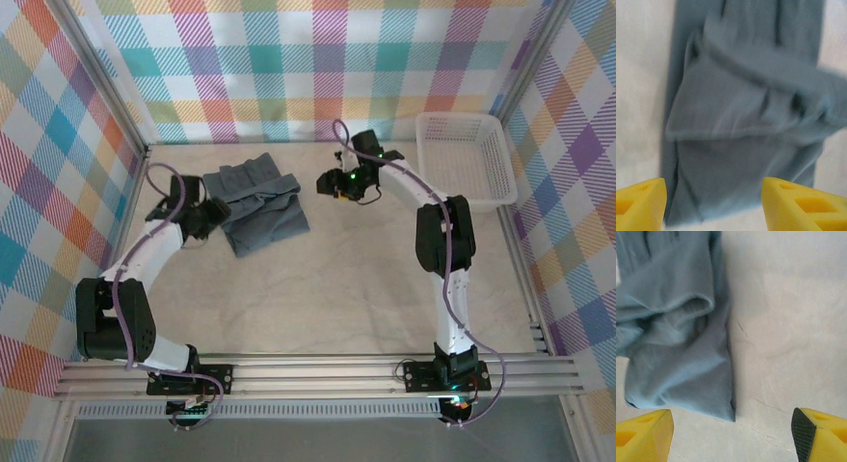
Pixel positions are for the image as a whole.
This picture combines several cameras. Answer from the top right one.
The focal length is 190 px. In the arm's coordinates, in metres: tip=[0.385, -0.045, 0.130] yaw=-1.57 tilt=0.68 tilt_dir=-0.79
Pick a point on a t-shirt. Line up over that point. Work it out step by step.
T-shirt: at (753, 120)
Spot straight below the gripper: (656, 151)
Gap right in the picture ≈ 0.088 m
Gap up in the picture ≈ 0.030 m
Picture right, in the arm's axes = (cos(yaw), sin(yaw)) = (cos(-1.57), sin(-1.57)) = (0.001, -1.000)
Picture up, in the arm's axes = (-sin(yaw), cos(yaw)) = (1.000, 0.001)
Move = gap right × picture right + gap up × picture up = 0.088 × (0.001, -1.000) + 0.030 × (1.000, 0.001) = (0.030, -0.088) m
Target = tip + move = (0.385, -0.045) + (0.030, -0.088) = (0.415, -0.133) m
Distance to move = √(0.030² + (-0.088)²) = 0.093 m
Lined up already (within 0.02 m)? 0.093 ≥ 0.02, so no
